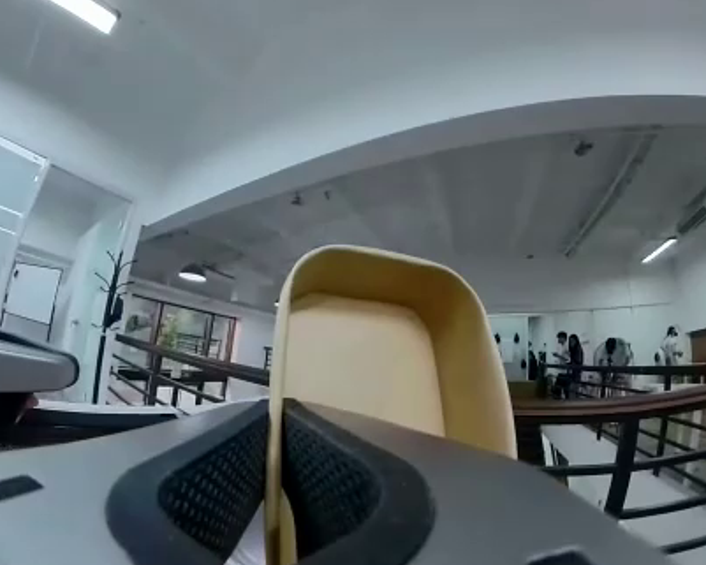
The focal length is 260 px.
[INFO] true distance the spot at (95, 368) to the spot at (125, 240): 1.3 metres.
[INFO] the spot at (136, 236) to the spot at (305, 43) dist: 2.4 metres.
[INFO] the spot at (305, 43) camera distance: 1.8 metres.
[INFO] nearest to cam (the spot at (95, 368)|the spot at (50, 426)): The spot at (50, 426).
[INFO] the spot at (125, 240) camera range: 1.9 metres.
[INFO] estimated depth of the spot at (138, 173): 2.1 metres.
